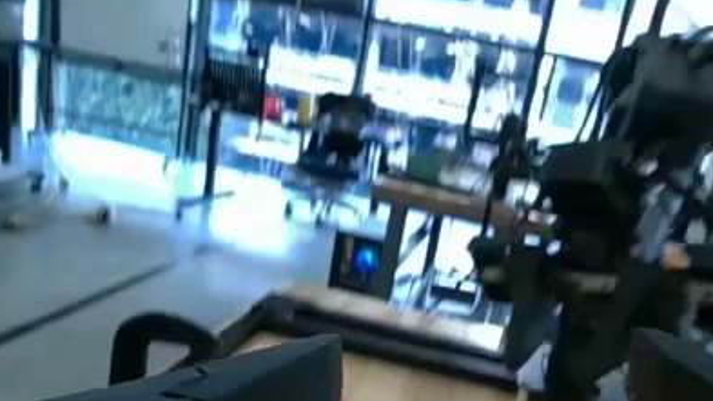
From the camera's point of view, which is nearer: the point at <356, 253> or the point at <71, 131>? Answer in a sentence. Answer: Comparing the point at <356, 253> and the point at <71, 131>, the smaller distance from the camera belongs to the point at <356, 253>.
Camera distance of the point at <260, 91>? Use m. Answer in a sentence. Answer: From the viewpoint of this photo, the point at <260, 91> is 4.35 metres away.
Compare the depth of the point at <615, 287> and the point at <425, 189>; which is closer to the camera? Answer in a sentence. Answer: Between the point at <615, 287> and the point at <425, 189>, the one closer to the camera is the point at <615, 287>.
